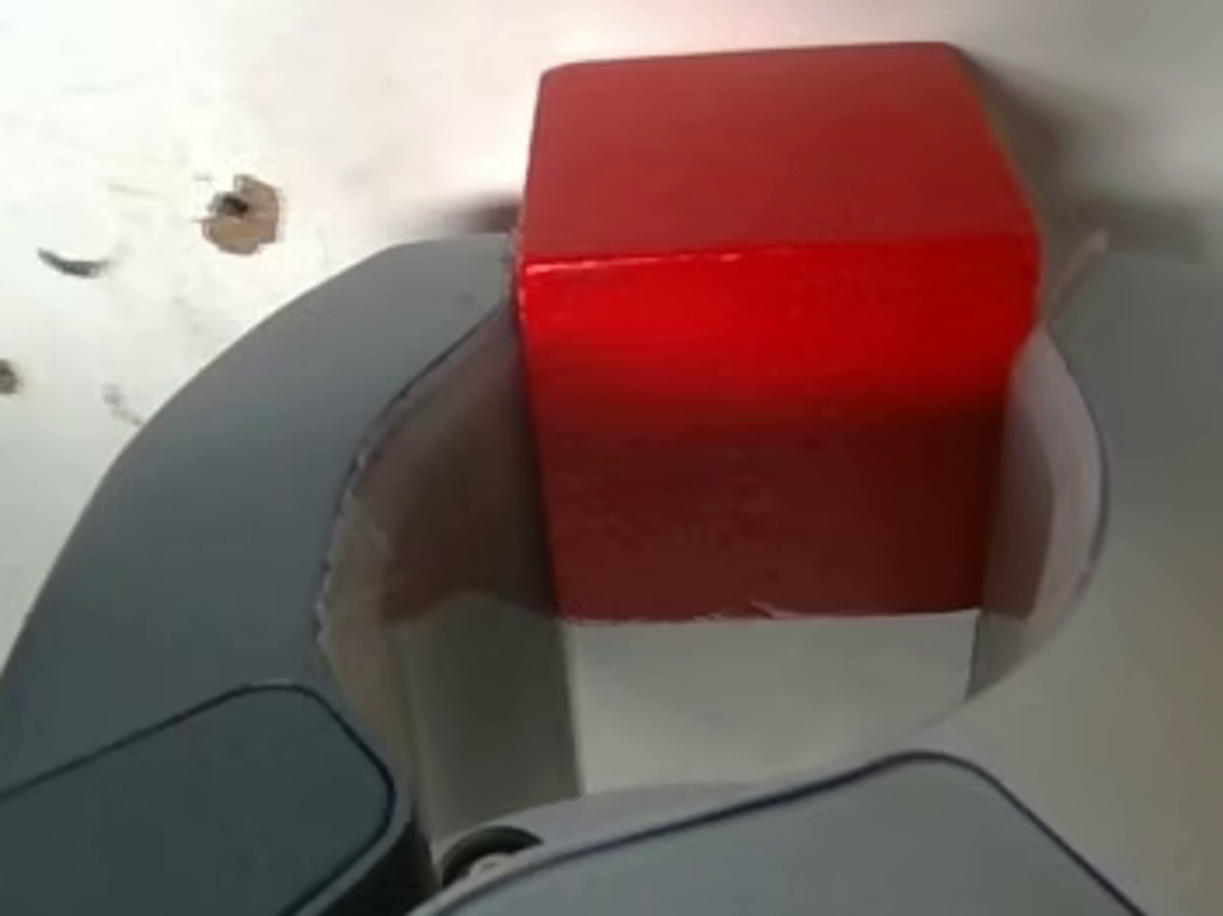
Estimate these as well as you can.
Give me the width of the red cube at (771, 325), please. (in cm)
Around 3.8cm
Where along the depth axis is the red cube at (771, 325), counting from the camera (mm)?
Around 102mm
